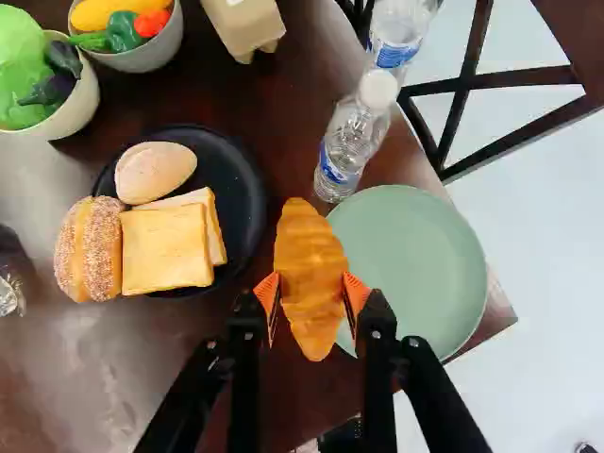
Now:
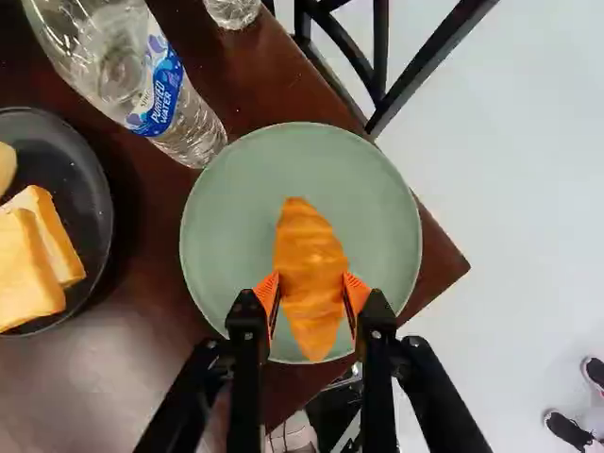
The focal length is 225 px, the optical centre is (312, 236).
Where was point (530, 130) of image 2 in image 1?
[547, 216]
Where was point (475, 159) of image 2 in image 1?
[495, 231]
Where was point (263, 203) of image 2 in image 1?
[373, 238]
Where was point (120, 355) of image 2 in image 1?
hidden
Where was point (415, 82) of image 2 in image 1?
[475, 167]
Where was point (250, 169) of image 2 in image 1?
[369, 212]
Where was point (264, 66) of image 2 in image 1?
[389, 143]
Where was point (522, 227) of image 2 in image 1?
[531, 301]
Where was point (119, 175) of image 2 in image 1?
[269, 193]
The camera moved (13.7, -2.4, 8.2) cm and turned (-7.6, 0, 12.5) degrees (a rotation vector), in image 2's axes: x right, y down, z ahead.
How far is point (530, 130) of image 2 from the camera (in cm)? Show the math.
In image 1: (547, 216)
Lens distortion: too large to triangulate
Depth by eye ≈ 98.8 cm
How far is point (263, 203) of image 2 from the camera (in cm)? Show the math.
In image 1: (373, 238)
Lens distortion: small
Without the rotation = (373, 238) rotated by (7.6, 0, -12.5) degrees = (369, 195)
Shift in x = 369 − 263 = 106 px
Pixels from centre = 369 − 312 = 57 px
Depth = (focal length × move right − pixels from centre × move ahead) / shift = (225 × 13.7 − 57 × 8.2) / 106 = (3082.5 − 467.4) / 106 = 2615.1 / 106 = 24.7 cm
